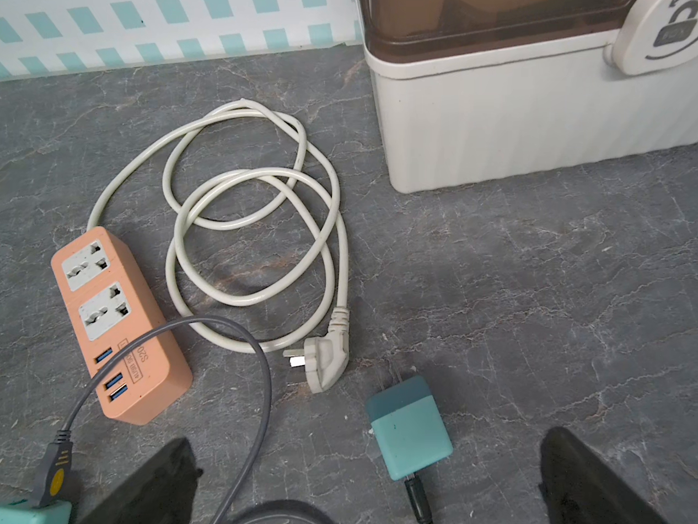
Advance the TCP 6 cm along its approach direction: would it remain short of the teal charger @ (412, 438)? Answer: Yes
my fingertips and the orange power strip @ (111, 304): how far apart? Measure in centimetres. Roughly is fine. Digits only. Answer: 27
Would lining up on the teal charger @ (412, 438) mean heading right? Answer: Yes
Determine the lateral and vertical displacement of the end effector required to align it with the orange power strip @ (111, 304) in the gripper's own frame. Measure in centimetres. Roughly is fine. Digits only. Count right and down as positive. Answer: -20, 7
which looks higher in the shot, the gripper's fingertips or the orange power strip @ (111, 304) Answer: The orange power strip @ (111, 304)
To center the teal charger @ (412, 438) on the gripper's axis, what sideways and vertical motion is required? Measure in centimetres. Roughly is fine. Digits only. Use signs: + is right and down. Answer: 3, 10
